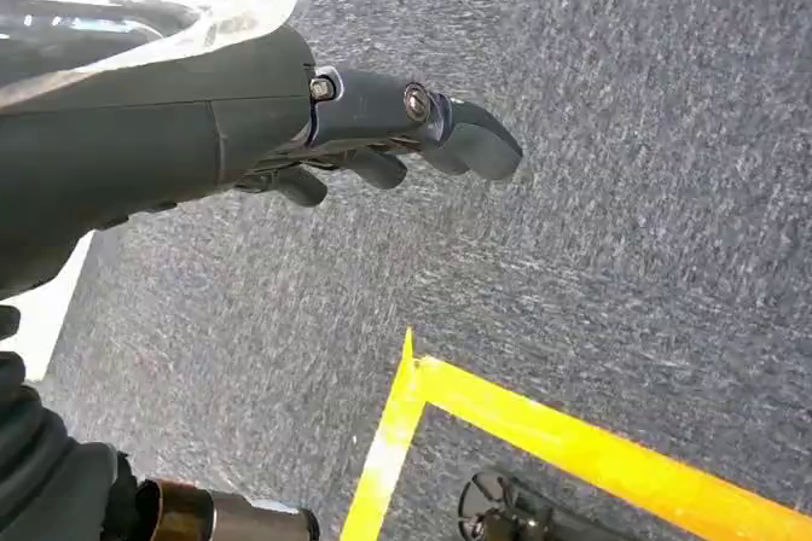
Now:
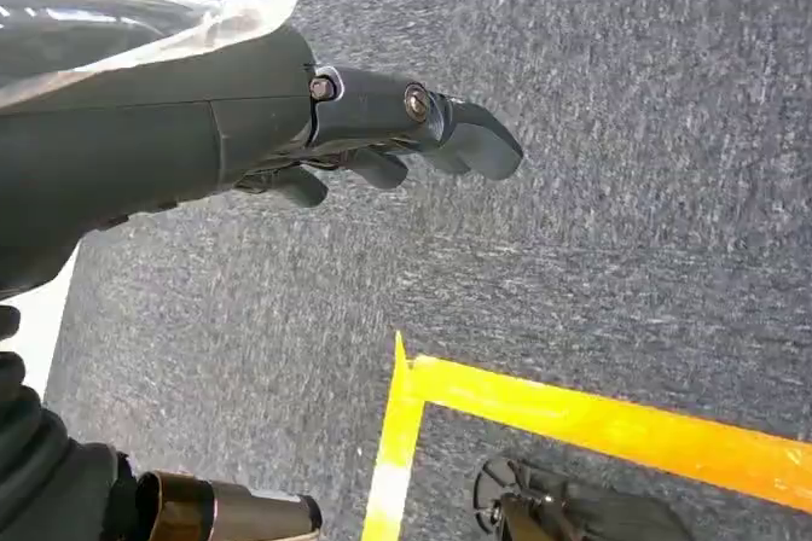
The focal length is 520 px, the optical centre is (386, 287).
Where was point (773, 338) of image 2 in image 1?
[788, 403]
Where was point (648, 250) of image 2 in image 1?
[674, 290]
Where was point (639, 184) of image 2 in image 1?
[677, 220]
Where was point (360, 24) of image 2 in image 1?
[415, 6]
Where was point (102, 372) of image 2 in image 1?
[114, 323]
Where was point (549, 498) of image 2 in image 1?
[532, 521]
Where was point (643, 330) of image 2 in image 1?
[654, 370]
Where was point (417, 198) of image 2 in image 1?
[447, 197]
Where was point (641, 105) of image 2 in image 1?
[692, 138]
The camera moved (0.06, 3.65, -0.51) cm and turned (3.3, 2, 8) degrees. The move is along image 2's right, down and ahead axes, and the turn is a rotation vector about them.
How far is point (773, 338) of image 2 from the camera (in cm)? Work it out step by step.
Same point in image 1: (788, 403)
Lens distortion: small
Corrected for the turn = (788, 403) rotated by (-3.3, -2, -8) degrees = (778, 376)
Disparity in y = 376 - 338 = 38 px
Pixels from centre = 376 - 287 = 89 px
Depth = (focal length × move down - pixels from centre × move ahead) / disparity = (520 × 3.65 - 89 × (-0.51)) / 38 = (1898 - (-45.39)) / 38 = 1943.39 / 38 = 51.1 cm
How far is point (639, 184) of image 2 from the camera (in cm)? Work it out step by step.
Same point in image 1: (677, 220)
Lens distortion: small
Corrected for the turn = (677, 220) rotated by (-3.3, -2, -8) degrees = (642, 214)
Disparity in y = 214 - 184 = 30 px
Pixels from centre = 214 - 287 = -73 px
Depth = (focal length × move down - pixels from centre × move ahead) / disparity = (520 × 3.65 - (-73) × (-0.51)) / 30 = (1898 - 37.23) / 30 = 1860.77 / 30 = 62.0 cm
